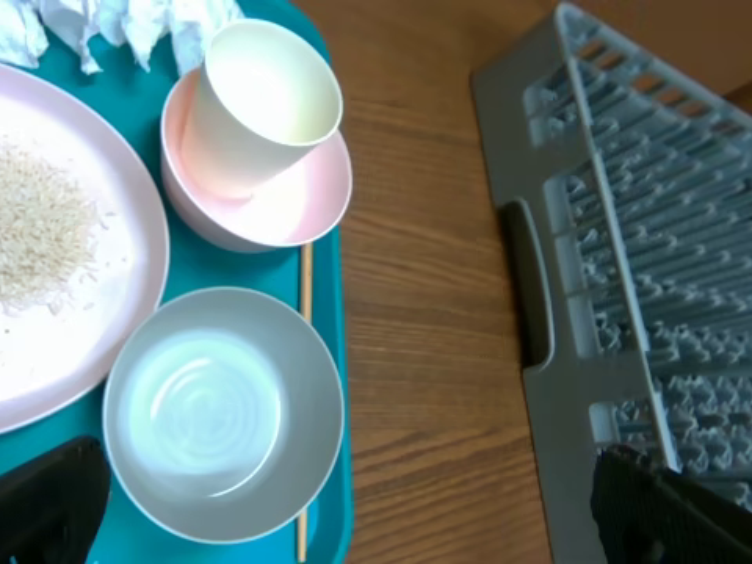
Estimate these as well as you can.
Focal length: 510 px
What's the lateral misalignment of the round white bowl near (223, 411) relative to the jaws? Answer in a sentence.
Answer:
To line the gripper up with the round white bowl near (223, 411), it needs to move 7 centimetres left.
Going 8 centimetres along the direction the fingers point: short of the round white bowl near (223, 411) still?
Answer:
Yes.
